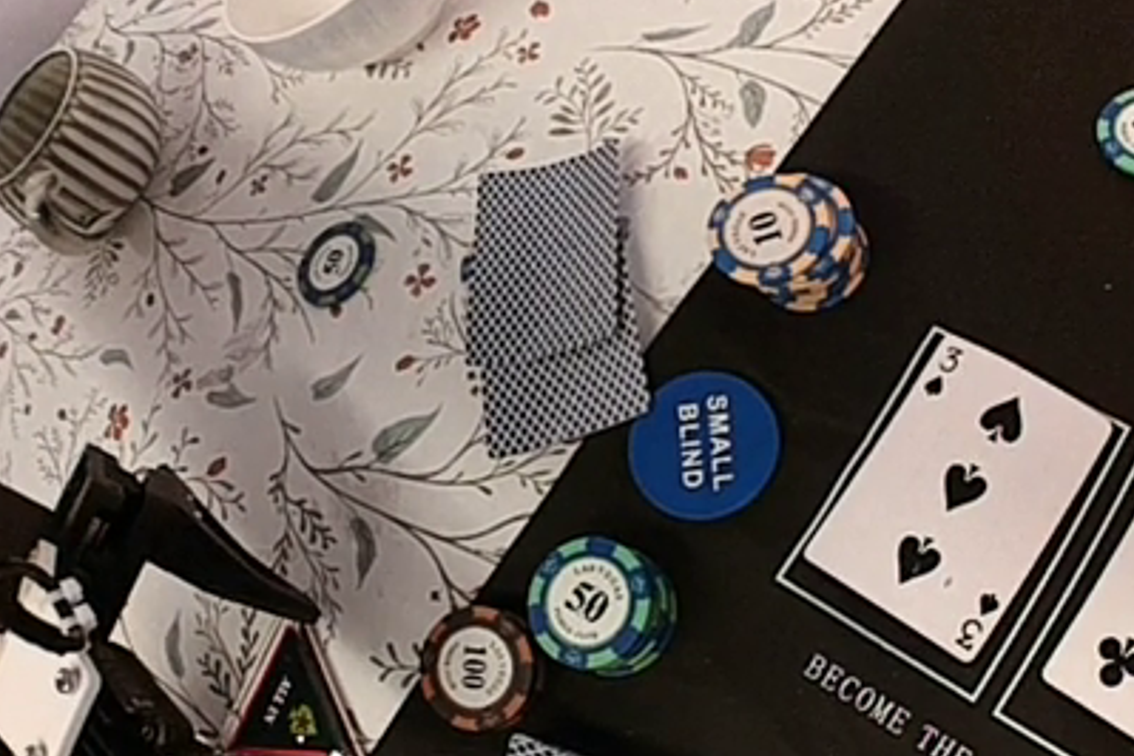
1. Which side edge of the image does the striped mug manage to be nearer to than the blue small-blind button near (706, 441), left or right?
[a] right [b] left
[b] left
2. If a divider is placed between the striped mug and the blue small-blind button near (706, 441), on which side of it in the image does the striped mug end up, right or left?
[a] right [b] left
[b] left
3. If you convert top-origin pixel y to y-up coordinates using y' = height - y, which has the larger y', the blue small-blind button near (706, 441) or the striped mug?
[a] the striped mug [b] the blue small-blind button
[a] the striped mug
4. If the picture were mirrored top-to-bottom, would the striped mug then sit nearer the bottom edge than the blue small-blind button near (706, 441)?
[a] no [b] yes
[b] yes
